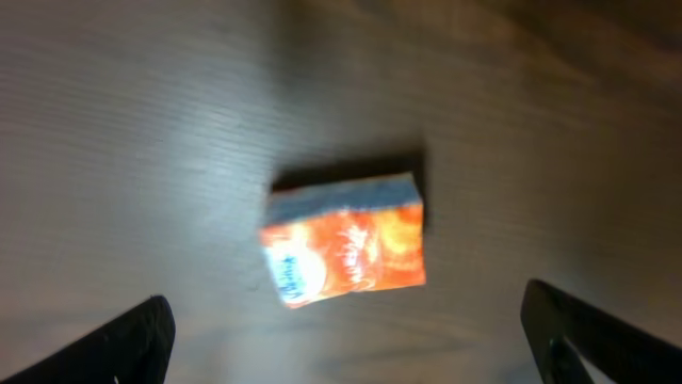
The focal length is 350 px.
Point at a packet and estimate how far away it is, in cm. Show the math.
Location: (342, 228)
Edges: (266, 254), (421, 225)
Apparent size = sqrt((421 - 266)^2 + (254 - 225)^2) = 158 px
True size ≈ 7.1 cm
Distance from the camera = focal length * true size / apparent size = 350 * 7.1 / 158 = 15.7 cm
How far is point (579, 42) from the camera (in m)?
0.148
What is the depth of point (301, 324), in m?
0.230
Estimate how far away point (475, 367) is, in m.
0.264
